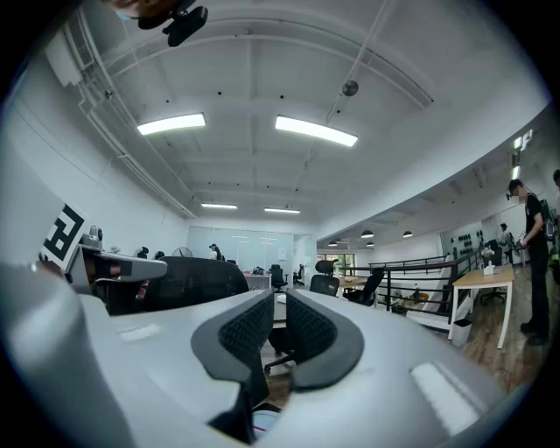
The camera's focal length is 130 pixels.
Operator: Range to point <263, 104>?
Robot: Point <263, 104> sits about 186.5 cm away.
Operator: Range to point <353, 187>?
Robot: Point <353, 187> sits about 337.5 cm away.
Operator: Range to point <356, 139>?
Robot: Point <356, 139> sits about 159.2 cm away.
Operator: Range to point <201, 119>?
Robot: Point <201, 119> sits about 132.4 cm away.
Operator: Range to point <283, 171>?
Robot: Point <283, 171> sits about 380.1 cm away.
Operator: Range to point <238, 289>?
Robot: Point <238, 289> sits about 45.9 cm away.
